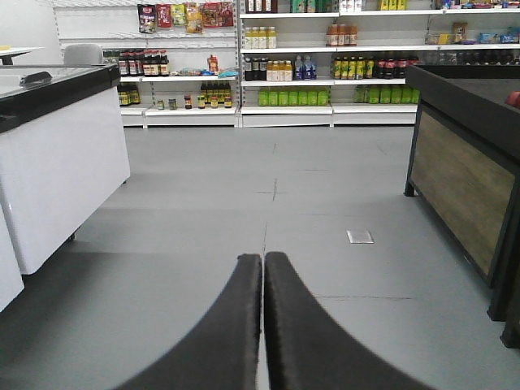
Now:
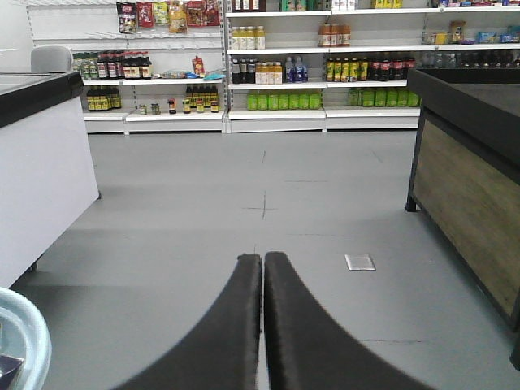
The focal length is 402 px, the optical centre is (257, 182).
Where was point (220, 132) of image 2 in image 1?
[233, 126]
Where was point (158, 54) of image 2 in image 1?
[175, 52]
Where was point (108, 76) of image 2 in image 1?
[129, 73]
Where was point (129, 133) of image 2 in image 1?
[148, 127]
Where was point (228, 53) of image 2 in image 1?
[241, 52]
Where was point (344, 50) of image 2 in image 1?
[350, 50]
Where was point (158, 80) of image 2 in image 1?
[176, 77]
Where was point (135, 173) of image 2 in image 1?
[155, 162]
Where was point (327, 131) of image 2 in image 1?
[334, 126]
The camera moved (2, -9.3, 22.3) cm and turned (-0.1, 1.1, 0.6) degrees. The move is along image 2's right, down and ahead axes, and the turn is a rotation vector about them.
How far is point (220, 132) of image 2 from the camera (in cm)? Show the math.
In image 1: (233, 126)
Lens distortion: small
Without the rotation = (233, 126) rotated by (0.1, -1.1, -0.6) degrees = (225, 126)
Shift in y = 126 - 132 = -6 px, too small to triangulate
Depth ≈ 382.2 cm
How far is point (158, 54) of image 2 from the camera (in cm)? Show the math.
In image 1: (175, 52)
Lens distortion: small
Without the rotation = (175, 52) rotated by (0.1, -1.1, -0.6) degrees = (166, 52)
Shift in x = 166 - 158 = 8 px, too small to triangulate
Depth ≈ 392.6 cm
